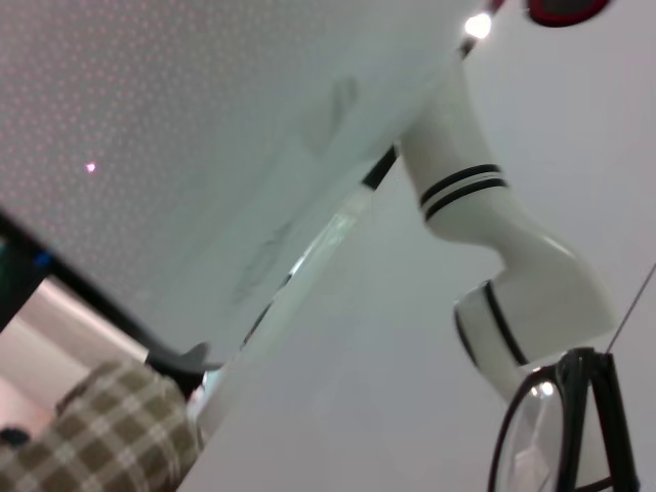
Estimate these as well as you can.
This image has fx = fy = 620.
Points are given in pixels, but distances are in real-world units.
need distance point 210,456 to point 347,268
Somewhere around 30.2 cm.
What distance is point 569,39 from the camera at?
94.2 cm.
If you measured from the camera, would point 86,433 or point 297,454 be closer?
Closer: point 297,454
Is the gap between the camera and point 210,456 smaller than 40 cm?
Nope.
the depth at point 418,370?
Roughly 80.0 cm from the viewpoint.
